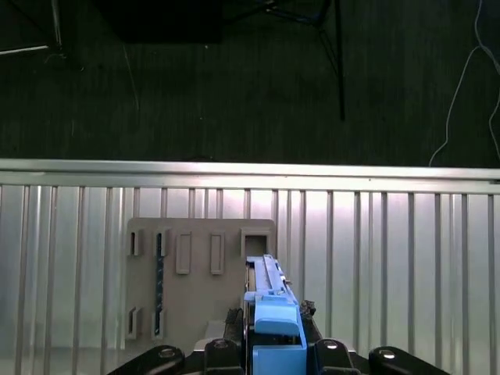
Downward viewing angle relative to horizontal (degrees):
88°
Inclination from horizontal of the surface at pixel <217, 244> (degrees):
3°
